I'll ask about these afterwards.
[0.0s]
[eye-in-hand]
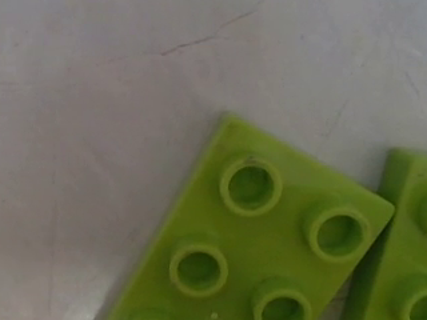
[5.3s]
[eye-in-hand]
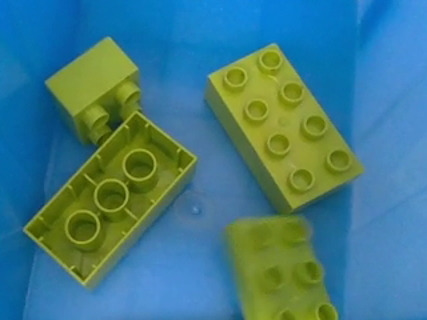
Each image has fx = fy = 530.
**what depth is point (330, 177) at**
20.8 centimetres

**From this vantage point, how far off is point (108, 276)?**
20.3 centimetres

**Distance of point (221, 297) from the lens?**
20.6 centimetres

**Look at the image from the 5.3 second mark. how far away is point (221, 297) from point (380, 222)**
6.4 centimetres

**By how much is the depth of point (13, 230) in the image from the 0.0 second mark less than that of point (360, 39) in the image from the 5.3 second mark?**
15.4 centimetres

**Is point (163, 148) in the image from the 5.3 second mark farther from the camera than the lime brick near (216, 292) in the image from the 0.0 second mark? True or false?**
true

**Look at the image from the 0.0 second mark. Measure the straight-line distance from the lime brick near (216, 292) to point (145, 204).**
2.1 centimetres

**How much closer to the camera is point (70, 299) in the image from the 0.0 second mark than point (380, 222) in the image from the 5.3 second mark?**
9.5 centimetres

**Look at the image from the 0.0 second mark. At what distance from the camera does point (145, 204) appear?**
9.7 centimetres

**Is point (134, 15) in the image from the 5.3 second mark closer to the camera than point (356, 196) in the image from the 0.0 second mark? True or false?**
false

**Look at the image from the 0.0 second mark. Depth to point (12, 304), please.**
9.9 centimetres

